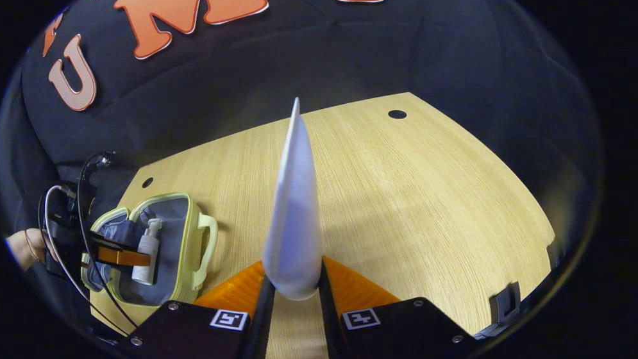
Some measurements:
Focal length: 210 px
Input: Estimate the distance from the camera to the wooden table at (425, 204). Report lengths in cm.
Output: 33.2
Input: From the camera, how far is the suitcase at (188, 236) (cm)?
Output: 28.4
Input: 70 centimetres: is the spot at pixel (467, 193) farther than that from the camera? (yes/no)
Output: no
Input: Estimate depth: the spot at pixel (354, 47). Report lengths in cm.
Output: 44.2
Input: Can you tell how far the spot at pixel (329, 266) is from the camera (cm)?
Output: 12.6
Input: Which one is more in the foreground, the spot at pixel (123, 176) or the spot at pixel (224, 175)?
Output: spot at pixel (224, 175)
